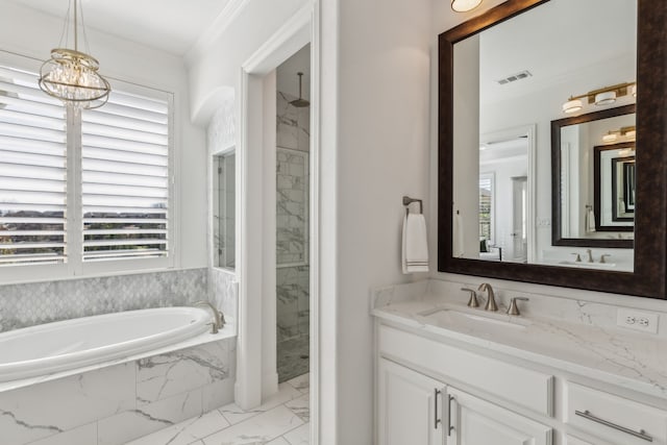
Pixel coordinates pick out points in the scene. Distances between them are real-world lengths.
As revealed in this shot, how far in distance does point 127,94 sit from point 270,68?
1616 mm

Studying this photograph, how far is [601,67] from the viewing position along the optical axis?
1.43 metres

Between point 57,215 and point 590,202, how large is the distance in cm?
363

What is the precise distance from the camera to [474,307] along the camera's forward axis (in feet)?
5.73

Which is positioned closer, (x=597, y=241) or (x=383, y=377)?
(x=597, y=241)

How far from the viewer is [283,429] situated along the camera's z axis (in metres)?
2.21

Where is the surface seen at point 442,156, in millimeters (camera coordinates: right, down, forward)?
(642, -387, 1973)

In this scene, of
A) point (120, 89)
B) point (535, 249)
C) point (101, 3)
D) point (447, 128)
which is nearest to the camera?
point (535, 249)

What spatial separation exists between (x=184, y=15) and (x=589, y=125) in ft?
9.54

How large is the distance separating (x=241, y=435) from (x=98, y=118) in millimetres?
2830

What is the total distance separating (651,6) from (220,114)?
3058mm

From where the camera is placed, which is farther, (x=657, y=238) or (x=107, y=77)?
(x=107, y=77)

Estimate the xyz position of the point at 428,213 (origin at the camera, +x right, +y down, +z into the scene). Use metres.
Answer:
(0.58, -0.06, 2.05)

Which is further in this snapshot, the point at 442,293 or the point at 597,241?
the point at 442,293

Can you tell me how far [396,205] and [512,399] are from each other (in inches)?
40.4

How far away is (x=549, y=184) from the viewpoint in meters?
1.61

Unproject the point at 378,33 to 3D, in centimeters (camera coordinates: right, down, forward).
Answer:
(24, -100, 177)

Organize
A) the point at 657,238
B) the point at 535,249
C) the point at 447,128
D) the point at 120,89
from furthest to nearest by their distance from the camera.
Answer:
the point at 120,89
the point at 447,128
the point at 535,249
the point at 657,238

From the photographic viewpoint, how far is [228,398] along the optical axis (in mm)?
2525

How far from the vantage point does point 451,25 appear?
1.95m

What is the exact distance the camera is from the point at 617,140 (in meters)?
1.40

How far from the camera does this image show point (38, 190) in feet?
8.72

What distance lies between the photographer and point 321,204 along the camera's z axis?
1699mm
